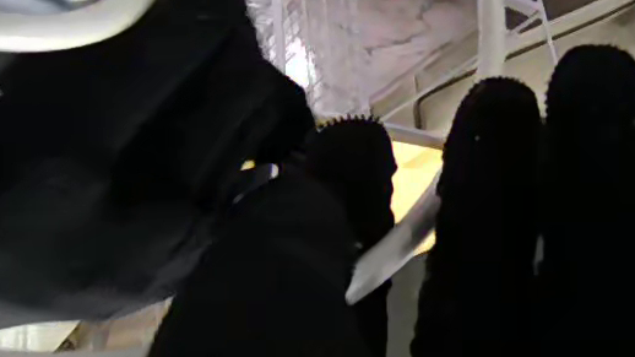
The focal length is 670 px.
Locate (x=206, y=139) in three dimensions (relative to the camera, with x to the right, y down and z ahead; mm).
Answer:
(-24, -9, 163)

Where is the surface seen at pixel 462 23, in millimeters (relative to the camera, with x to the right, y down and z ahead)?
(136, -143, 609)

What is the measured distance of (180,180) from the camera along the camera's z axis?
16.1cm

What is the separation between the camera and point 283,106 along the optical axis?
179 mm

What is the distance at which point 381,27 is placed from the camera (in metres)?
0.608

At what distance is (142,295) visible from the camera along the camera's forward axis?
0.543ft

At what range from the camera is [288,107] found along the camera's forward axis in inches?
7.18

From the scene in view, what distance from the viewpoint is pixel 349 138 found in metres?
0.126

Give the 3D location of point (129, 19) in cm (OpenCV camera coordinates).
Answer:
(-3.3, -2.9, 13.3)

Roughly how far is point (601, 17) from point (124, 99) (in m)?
0.842

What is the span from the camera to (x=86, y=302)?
0.528ft

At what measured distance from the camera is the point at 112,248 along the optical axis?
15.6cm

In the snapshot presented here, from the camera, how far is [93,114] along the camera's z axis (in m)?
0.146
